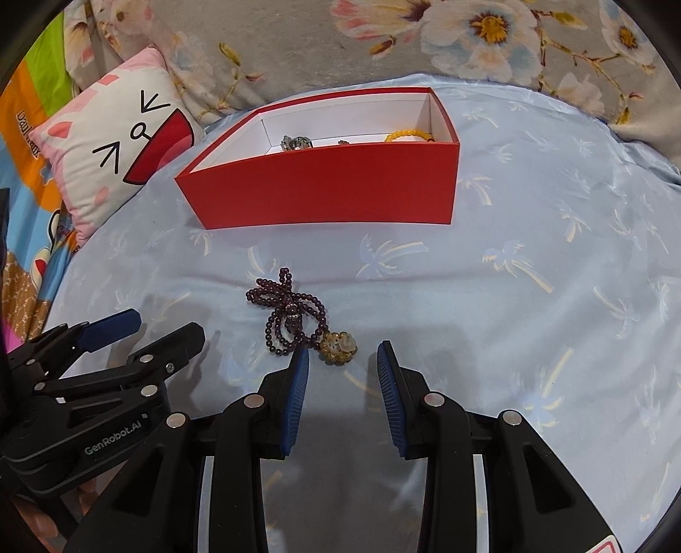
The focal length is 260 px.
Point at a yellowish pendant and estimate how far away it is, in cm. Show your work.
Pixel: (338, 347)
Endpoints: (318, 348), (357, 348)
Apparent span = 357 − 318 = 39 px
Real span ≈ 2.1 cm
Depth = focal length × real span / apparent span = 260 × 2.1 / 39 = 14.0 cm
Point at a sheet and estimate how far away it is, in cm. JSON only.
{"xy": [531, 277], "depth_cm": 14.1}
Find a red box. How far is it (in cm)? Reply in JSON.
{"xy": [323, 191], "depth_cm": 18.0}
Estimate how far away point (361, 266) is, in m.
0.172
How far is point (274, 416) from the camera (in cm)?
7.5
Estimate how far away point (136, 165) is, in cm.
36.6
